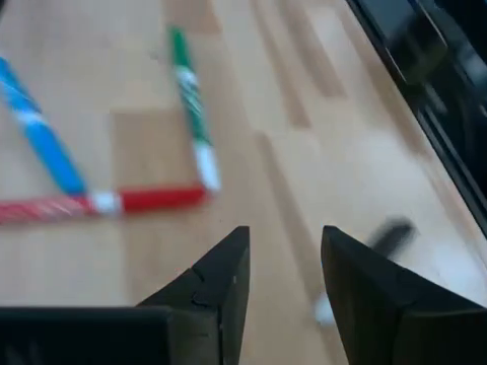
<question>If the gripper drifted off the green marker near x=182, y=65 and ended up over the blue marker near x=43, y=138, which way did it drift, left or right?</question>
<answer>Left</answer>
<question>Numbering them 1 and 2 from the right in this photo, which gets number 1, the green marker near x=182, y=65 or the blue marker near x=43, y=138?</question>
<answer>The green marker</answer>
